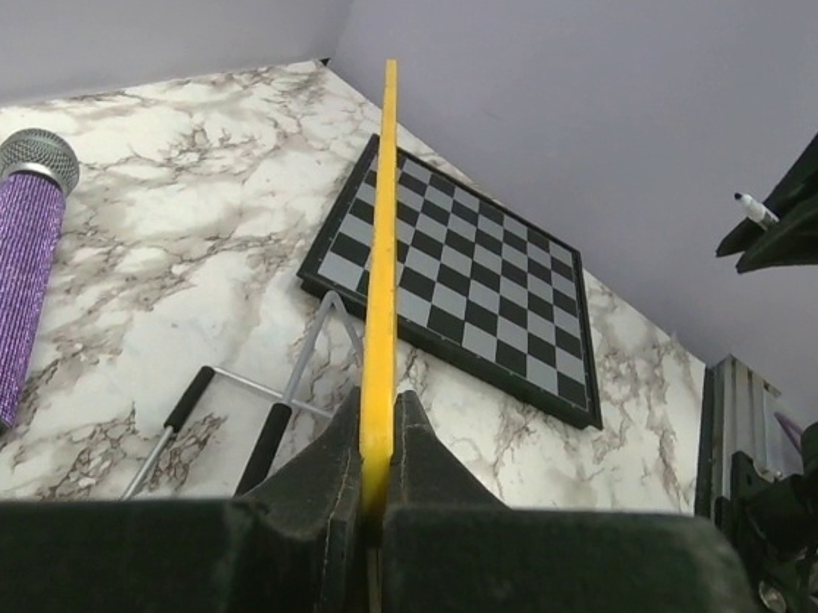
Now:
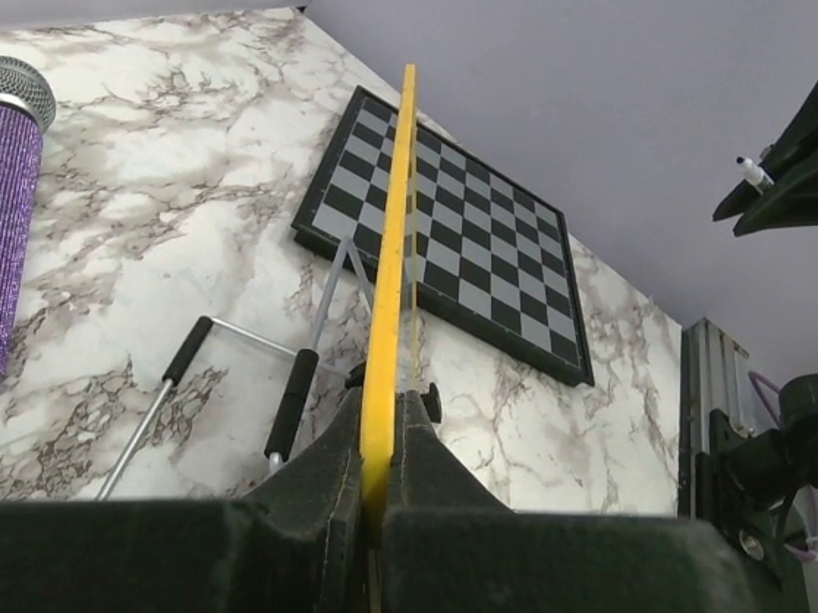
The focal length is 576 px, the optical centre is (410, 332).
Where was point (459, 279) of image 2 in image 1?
[464, 322]
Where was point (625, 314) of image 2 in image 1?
[643, 353]
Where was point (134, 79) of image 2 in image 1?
[157, 139]
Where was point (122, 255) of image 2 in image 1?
[133, 307]
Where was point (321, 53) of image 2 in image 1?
[341, 103]
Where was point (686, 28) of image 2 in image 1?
[698, 69]
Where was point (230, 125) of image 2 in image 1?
[246, 178]
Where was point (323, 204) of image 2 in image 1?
[329, 252]
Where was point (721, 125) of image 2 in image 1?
[738, 162]
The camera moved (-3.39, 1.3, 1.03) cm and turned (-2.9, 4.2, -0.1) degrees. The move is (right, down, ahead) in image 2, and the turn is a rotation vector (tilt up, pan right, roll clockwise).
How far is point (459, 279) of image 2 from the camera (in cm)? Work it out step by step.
Match in image 1: (464, 322)
Lens distortion: small
Without the rotation = (464, 322) rotated by (2.9, -4.2, 0.1) degrees = (422, 293)
Shift in x = 422 - 459 = -37 px
Pixels from centre = 422 - 410 = 12 px
Depth = (focal length × move right - pixels from centre × move ahead) / shift = (576 × (-3.39) - 12 × 1.03) / (-37) = (-1952.64 - 12.36) / (-37) = -1965 / (-37) = 53.1 cm
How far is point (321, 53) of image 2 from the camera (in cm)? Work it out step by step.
Match in image 1: (341, 103)
Lens distortion: small
Without the rotation = (341, 103) rotated by (2.9, -4.2, 0.1) degrees = (296, 65)
Shift in x = 296 - 321 = -25 px
Pixels from centre = 296 - 410 = -114 px
Depth = (focal length × move right - pixels from centre × move ahead) / shift = (576 × (-3.39) - (-114) × 1.03) / (-25) = (-1952.64 - (-117.42)) / (-25) = -1835.22 / (-25) = 73.4 cm
